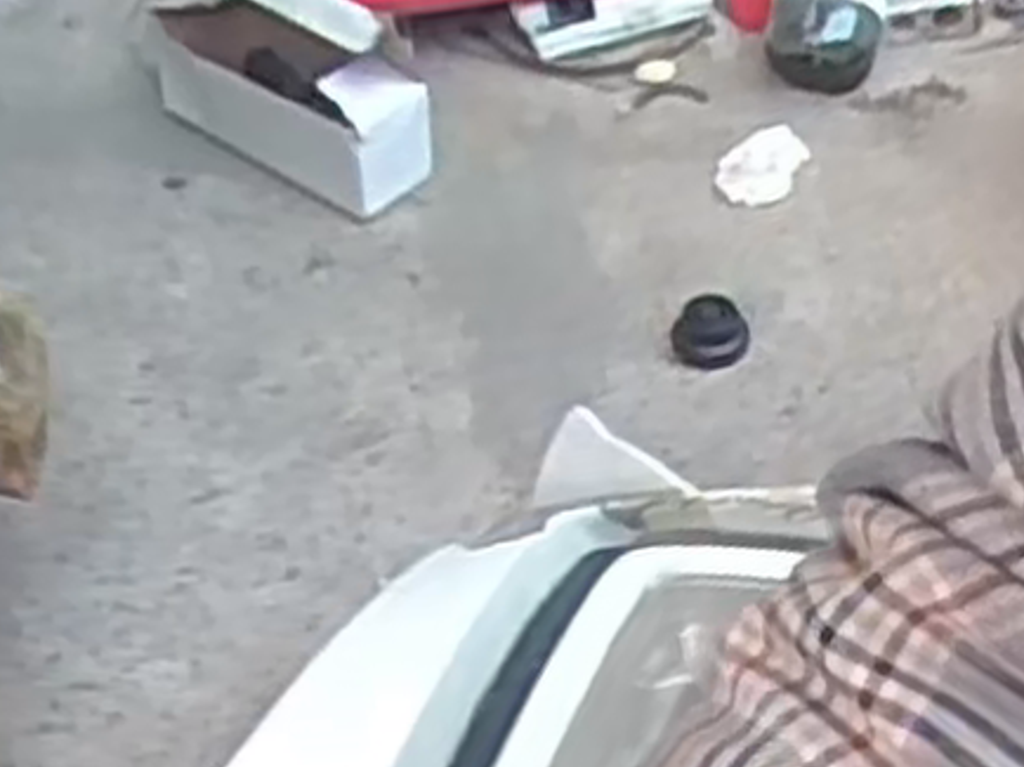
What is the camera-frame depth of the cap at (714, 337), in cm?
93.6
